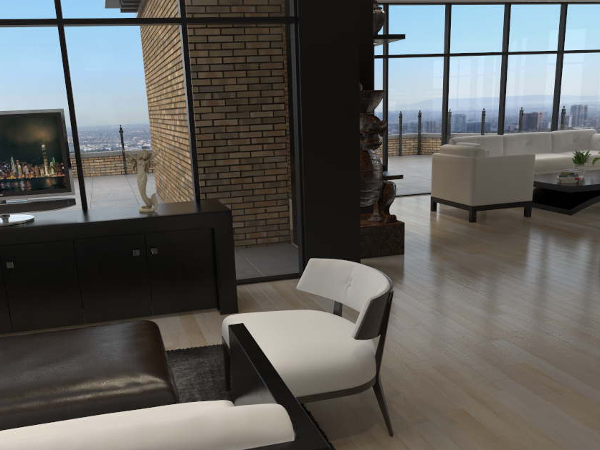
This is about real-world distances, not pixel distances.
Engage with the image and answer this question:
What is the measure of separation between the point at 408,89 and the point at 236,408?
894cm

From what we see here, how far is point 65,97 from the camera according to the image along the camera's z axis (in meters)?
4.65

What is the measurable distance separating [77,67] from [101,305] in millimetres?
1731

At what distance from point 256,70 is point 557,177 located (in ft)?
15.4

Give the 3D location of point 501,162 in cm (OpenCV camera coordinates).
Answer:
(233, -71, 753)

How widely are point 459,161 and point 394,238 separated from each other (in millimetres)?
2150

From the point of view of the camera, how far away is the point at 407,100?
9.76m

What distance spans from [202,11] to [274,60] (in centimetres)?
63

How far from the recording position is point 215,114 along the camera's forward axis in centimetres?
499

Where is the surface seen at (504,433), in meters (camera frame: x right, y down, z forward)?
(0.89, 0.90, 2.68)

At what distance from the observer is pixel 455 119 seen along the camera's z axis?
32.9 ft

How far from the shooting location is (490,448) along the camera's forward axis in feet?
8.43

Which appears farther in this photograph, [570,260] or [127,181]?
[570,260]

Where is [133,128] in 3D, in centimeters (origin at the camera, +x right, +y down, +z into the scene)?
(-125, -72, 483)

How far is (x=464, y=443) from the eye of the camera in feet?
8.56

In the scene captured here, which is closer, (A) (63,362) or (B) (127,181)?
(A) (63,362)

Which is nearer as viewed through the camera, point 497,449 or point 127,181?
point 497,449

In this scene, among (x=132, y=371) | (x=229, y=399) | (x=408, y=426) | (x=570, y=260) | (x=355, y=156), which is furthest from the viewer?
(x=570, y=260)

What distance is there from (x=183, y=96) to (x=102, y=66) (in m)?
0.61

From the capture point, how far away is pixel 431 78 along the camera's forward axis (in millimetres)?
9812

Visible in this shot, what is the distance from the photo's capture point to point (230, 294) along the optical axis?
4430mm

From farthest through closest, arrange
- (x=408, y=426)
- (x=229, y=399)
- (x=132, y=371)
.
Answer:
1. (x=229, y=399)
2. (x=408, y=426)
3. (x=132, y=371)

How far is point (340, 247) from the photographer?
17.6 ft
